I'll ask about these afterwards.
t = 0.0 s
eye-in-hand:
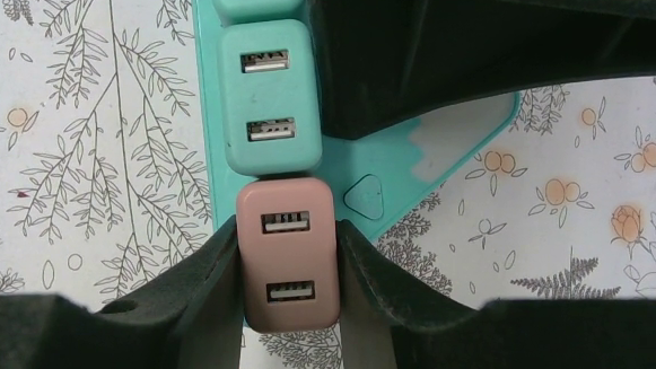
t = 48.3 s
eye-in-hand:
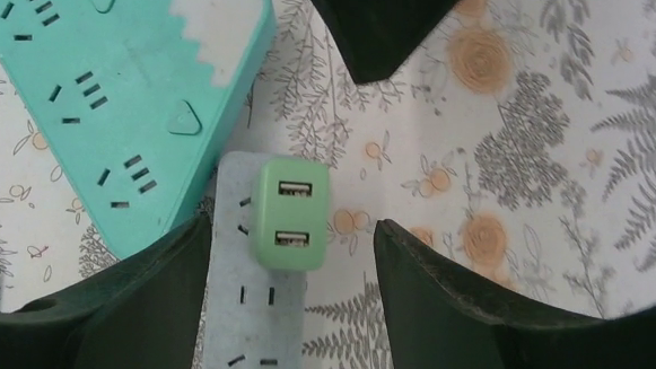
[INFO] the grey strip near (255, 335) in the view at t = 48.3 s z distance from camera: 8 inches
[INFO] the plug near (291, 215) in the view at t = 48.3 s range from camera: 6 inches
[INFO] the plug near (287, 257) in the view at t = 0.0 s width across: 1 inch
